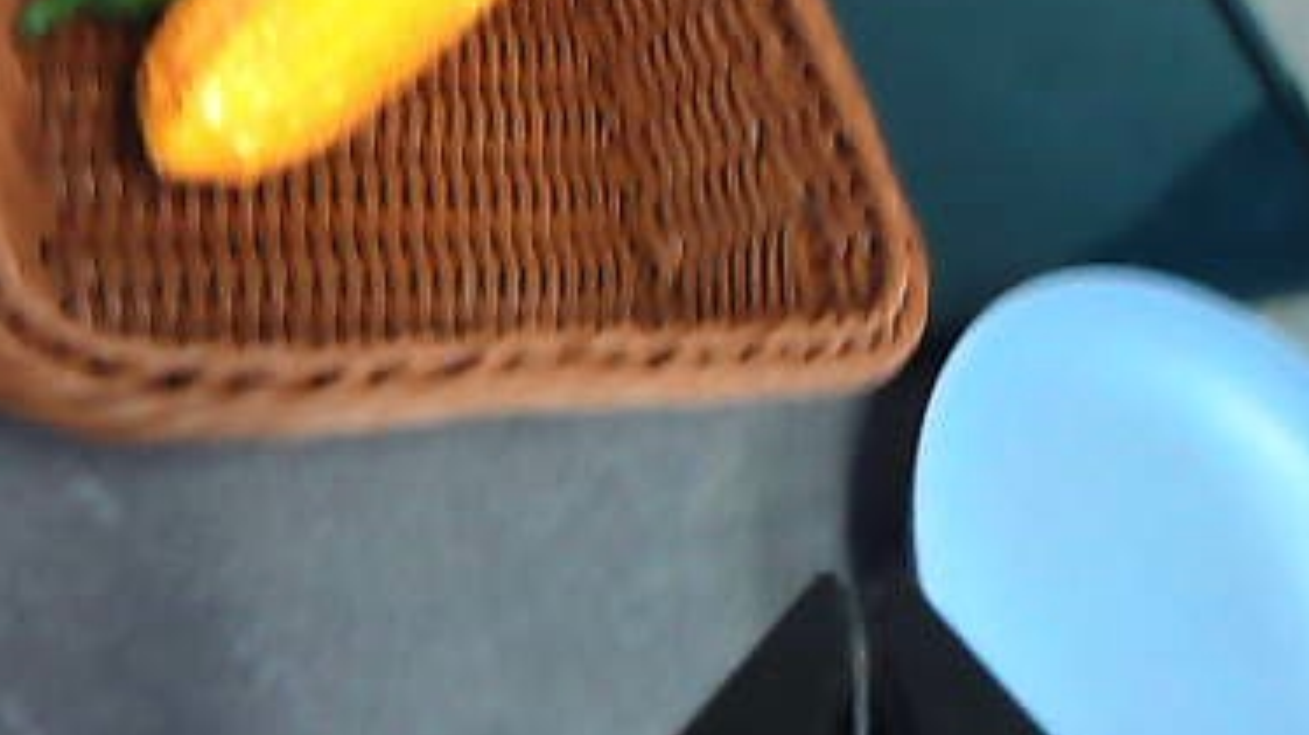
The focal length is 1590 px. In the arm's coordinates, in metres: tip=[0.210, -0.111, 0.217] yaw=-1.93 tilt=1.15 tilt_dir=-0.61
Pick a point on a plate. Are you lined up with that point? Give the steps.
Plate: at (1198, 561)
Going straight down, the gripper lands: below the image
Gap right in the image ≈ 0.213 m
Gap up in the image ≈ 0.166 m
Image right, in the arm's axes = (cos(yaw), sin(yaw)) = (cos(-1.93), sin(-1.93)) = (-0.352, -0.936)
Image up, in the arm's axes = (-sin(yaw), cos(yaw)) = (0.936, -0.352)
Move = gap right × image right + gap up × image up = 0.213 × (-0.352, -0.936) + 0.166 × (0.936, -0.352) = (0.080, -0.258) m
Goal = tip + move = (0.210, -0.111) + (0.080, -0.258) = (0.290, -0.369) m
Distance to move = √(0.080² + (-0.258)²) = 0.270 m
Lined up (within 0.02 m)? 0.270 ≥ 0.02, so no
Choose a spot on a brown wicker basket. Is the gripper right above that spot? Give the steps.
Brown wicker basket: at (638, 197)
Going straight down, the gripper lands: below the image
Gap right in the image ≈ 0.035 m
Gap up in the image ≈ 0.210 m
Image right, in the arm's axes = (cos(yaw), sin(yaw)) = (cos(-1.93), sin(-1.93)) = (-0.352, -0.936)
Image up, in the arm's axes = (-sin(yaw), cos(yaw)) = (0.936, -0.352)
Move = gap right × image right + gap up × image up = 0.035 × (-0.352, -0.936) + 0.210 × (0.936, -0.352) = (0.184, -0.107) m
Goal = tip + move = (0.210, -0.111) + (0.184, -0.107) = (0.394, -0.218) m
Distance to move = √(0.184² + (-0.107)²) = 0.213 m
Lined up (within 0.02 m)? 0.213 ≥ 0.02, so no
